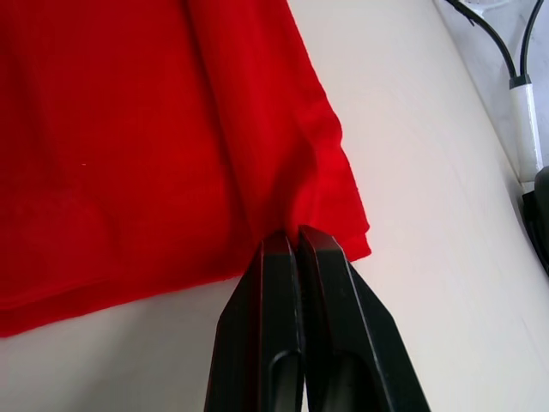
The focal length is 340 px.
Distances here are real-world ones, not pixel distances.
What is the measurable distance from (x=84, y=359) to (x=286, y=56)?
12.9 cm

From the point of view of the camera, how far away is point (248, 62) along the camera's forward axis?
0.121 meters

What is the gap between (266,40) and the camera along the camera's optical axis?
0.140 m

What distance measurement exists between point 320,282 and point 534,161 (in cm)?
35.6

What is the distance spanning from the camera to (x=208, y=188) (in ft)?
0.330

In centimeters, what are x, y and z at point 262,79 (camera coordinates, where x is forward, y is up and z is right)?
(12.7, 4.7, -0.4)

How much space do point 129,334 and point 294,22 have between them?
0.140 meters

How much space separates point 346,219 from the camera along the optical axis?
0.130 m

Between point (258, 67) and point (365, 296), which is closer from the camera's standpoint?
point (365, 296)

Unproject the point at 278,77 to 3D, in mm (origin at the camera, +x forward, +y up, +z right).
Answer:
(136, 51, 2)

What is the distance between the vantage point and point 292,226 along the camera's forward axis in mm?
94

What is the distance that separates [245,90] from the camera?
4.46 inches

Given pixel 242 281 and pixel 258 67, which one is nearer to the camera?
pixel 242 281

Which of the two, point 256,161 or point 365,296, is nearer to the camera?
point 365,296

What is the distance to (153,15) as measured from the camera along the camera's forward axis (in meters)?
0.111

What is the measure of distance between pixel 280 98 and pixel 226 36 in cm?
2.9

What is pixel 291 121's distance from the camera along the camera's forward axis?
0.419ft

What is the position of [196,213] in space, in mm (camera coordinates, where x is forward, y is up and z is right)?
(96, -3, -22)

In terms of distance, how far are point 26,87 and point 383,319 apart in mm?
102

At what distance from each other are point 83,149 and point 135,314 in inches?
1.78

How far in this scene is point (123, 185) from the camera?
0.089 m
